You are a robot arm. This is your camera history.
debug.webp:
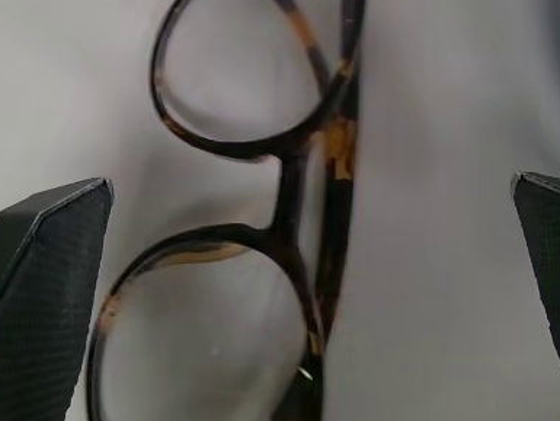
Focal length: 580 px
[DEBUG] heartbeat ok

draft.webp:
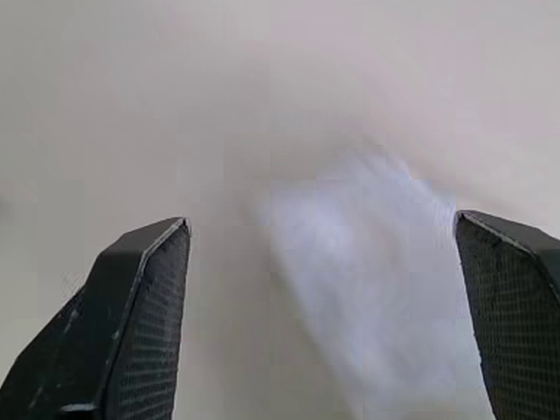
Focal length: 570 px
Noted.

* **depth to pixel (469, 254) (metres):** 0.098
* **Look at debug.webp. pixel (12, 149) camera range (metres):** 0.118
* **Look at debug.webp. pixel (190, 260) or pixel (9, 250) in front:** pixel (9, 250)
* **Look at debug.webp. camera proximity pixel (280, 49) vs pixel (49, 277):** pixel (49, 277)
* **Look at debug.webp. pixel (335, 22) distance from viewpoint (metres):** 0.130
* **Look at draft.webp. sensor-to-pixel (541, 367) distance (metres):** 0.071
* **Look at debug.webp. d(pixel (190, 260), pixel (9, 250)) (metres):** 0.055
